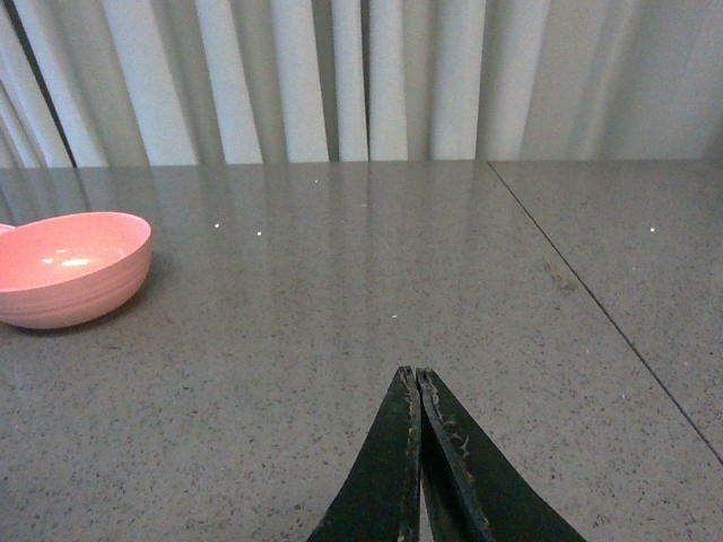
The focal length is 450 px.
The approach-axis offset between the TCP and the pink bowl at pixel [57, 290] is 17.7 centimetres.
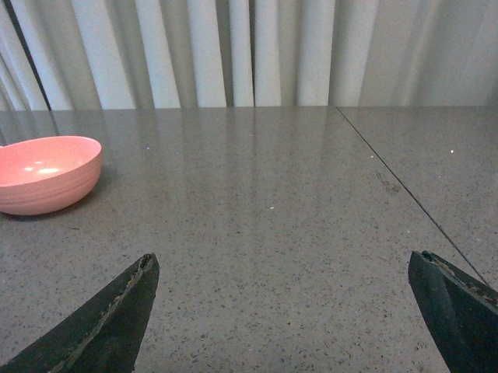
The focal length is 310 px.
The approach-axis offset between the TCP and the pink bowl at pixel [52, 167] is 28.4 centimetres.
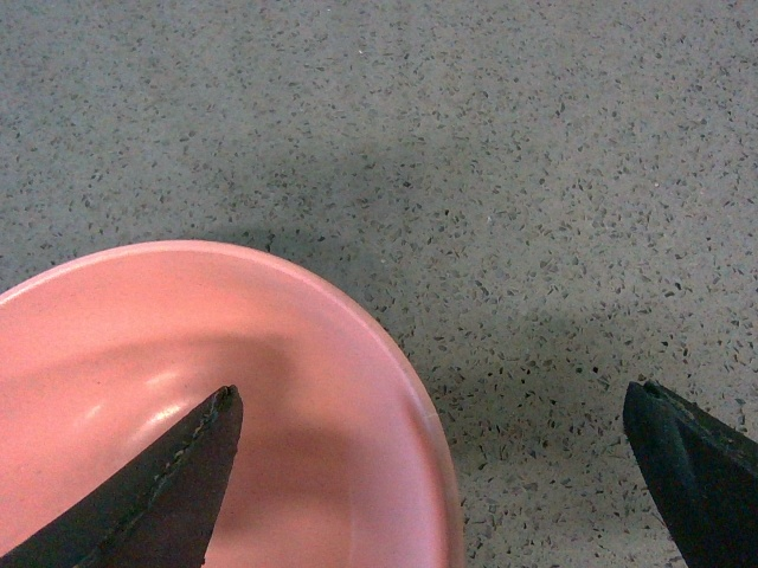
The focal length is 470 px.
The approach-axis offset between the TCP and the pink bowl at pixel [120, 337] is 3.2 centimetres.
